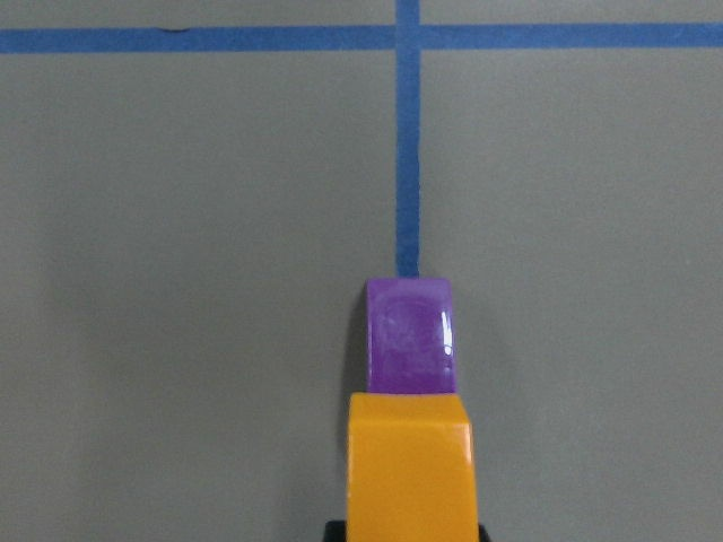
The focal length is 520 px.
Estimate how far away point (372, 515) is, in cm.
13.1
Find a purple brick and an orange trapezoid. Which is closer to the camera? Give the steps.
Purple brick: pixel (409, 334), depth: about 18.9 cm
Orange trapezoid: pixel (407, 465), depth: about 13.4 cm
Comparison: 13.4 < 18.9
Closer to the camera: orange trapezoid
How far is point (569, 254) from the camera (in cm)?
21.3
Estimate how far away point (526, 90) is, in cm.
21.2
